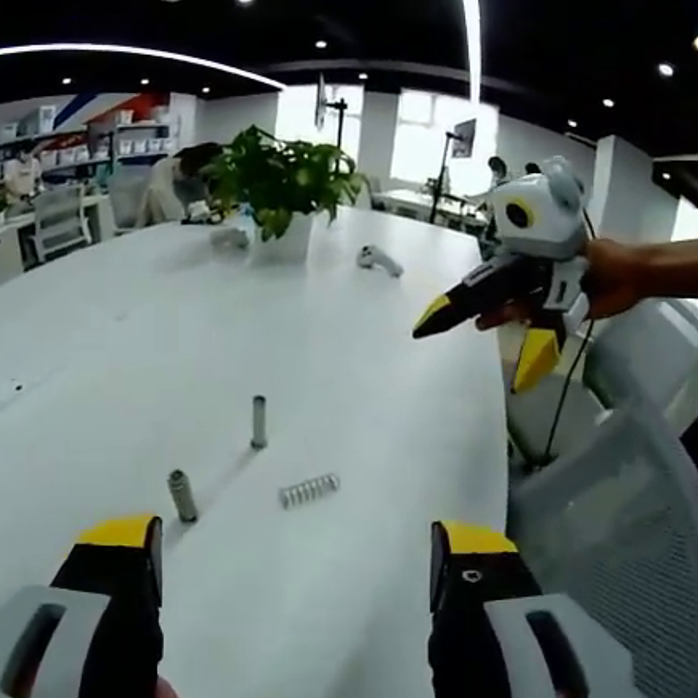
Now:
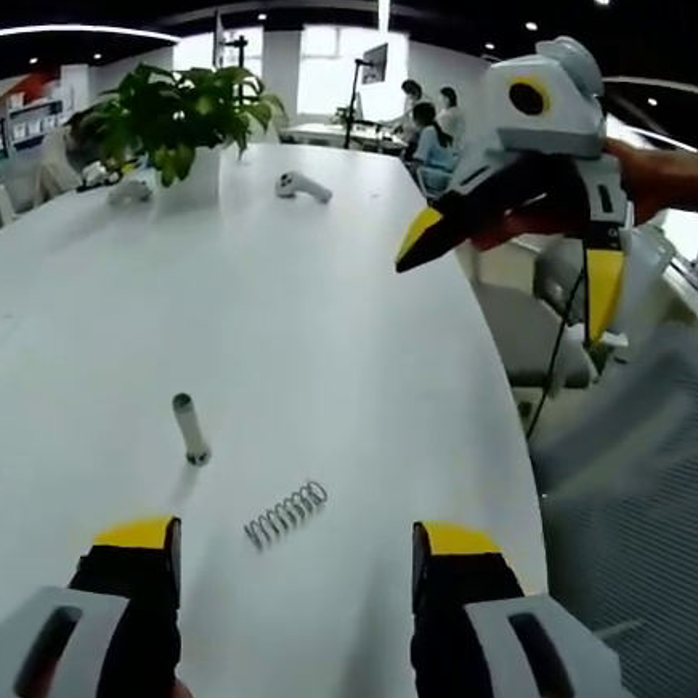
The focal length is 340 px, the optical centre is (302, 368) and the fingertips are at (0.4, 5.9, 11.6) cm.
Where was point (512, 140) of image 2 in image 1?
[511, 245]
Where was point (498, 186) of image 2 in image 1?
[495, 281]
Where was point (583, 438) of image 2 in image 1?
[548, 490]
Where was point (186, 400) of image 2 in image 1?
[262, 400]
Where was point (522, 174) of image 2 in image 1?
[516, 272]
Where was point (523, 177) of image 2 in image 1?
[518, 274]
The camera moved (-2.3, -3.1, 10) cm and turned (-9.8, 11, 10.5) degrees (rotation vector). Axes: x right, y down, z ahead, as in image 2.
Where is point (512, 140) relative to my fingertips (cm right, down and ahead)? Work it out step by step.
Same point in image 1: (511, 245)
Lens distortion: too large to triangulate
Depth by eye: about 15.6 cm
Right of the camera: about 14.1 cm
Down from the camera: about -15.3 cm
Offset = (right, down, depth) - fingertips = (14.1, -15.3, 15.6) - (0.4, 5.9, 11.6) = (13.7, -21.2, 4.0) cm
Is that point where the fingertips would close? no
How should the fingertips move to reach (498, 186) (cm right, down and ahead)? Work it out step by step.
Same point in image 1: (495, 281)
Lens distortion: too large to triangulate
Depth by eye: about 17.1 cm
Right of the camera: about 12.8 cm
Down from the camera: about -11.9 cm
Offset = (right, down, depth) - fingertips = (12.8, -11.9, 17.1) - (0.4, 5.9, 11.6) = (12.4, -17.8, 5.5) cm
Is that point where the fingertips would close? no
